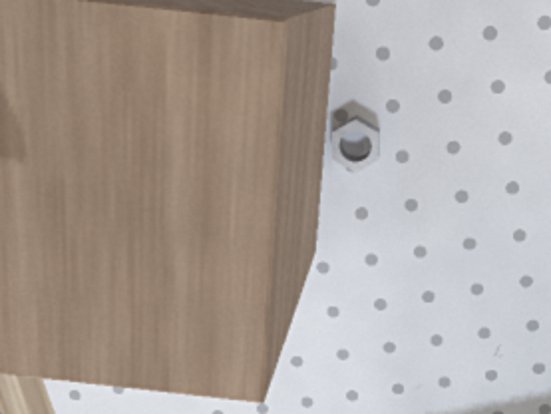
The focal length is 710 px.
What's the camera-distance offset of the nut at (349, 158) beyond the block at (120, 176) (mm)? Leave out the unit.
69
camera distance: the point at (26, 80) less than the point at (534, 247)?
Yes.
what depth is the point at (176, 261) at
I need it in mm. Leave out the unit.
130
